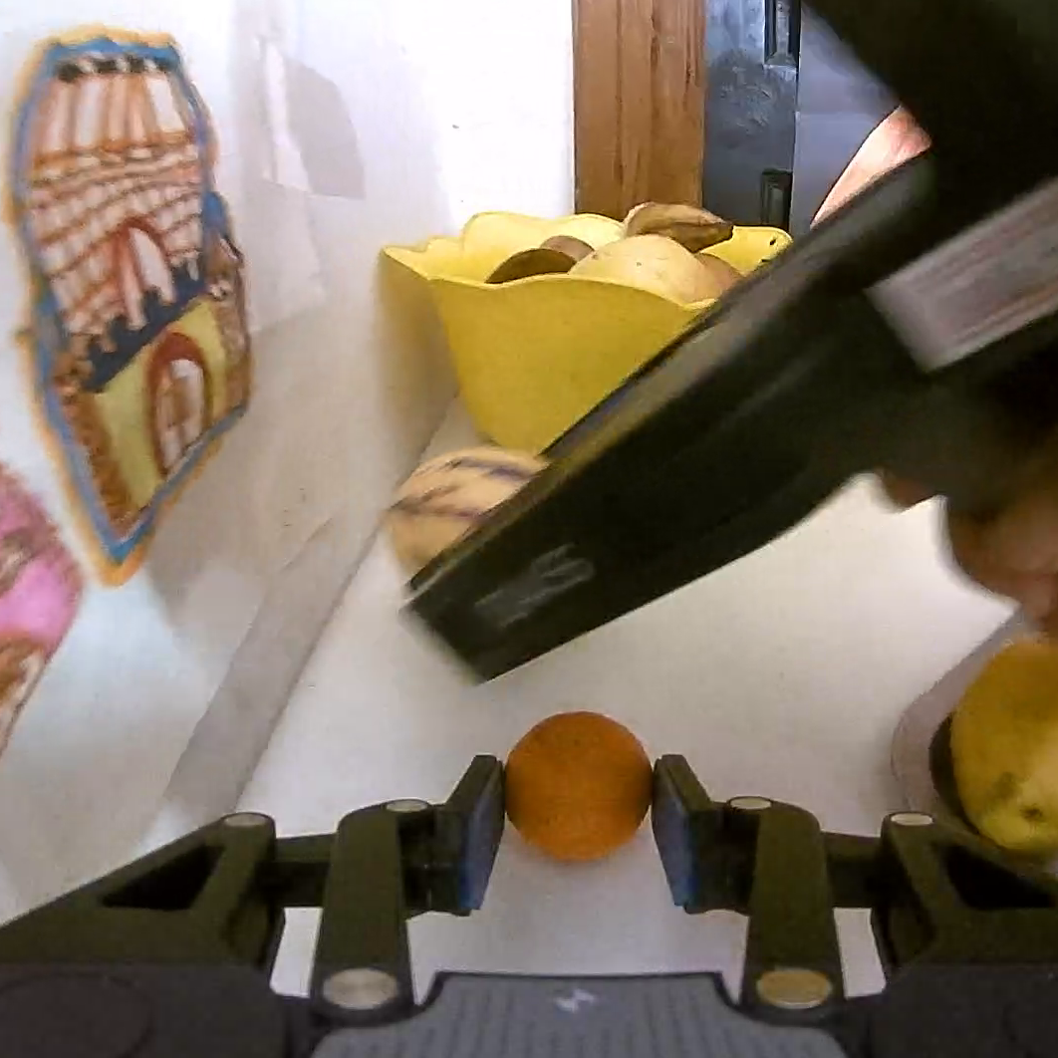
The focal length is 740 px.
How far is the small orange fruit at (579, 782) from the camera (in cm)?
14.5
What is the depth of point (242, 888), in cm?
7.5
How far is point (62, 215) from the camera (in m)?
0.093
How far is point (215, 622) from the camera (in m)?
0.164
